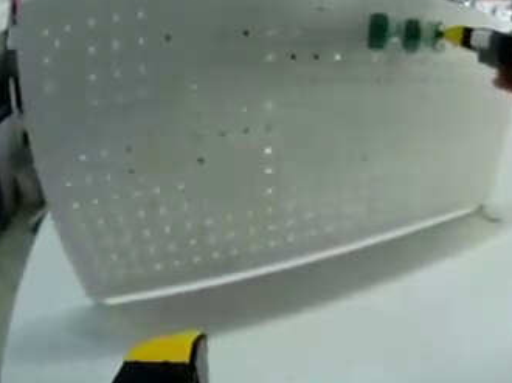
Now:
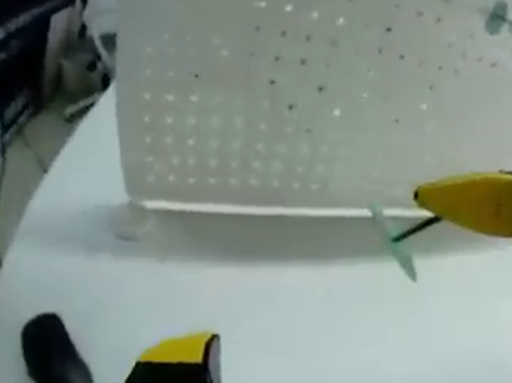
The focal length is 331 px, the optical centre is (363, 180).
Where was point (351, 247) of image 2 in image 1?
[322, 292]
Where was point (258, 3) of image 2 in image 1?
[164, 91]
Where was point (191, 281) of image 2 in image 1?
hidden
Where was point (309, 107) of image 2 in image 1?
[242, 173]
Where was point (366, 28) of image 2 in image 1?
[270, 84]
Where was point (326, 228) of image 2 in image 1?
[294, 280]
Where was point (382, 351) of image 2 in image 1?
[377, 381]
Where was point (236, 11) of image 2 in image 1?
[147, 104]
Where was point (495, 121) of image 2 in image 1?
[426, 130]
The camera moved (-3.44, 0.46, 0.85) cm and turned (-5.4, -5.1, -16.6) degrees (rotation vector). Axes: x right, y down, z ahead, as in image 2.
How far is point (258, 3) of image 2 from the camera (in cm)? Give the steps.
Same point in image 1: (164, 91)
Lens distortion: too large to triangulate
Depth by eye ≈ 25.8 cm
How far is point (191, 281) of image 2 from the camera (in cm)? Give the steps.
Same point in image 1: hidden, so can't triangulate
Depth by eye ≈ 30.4 cm
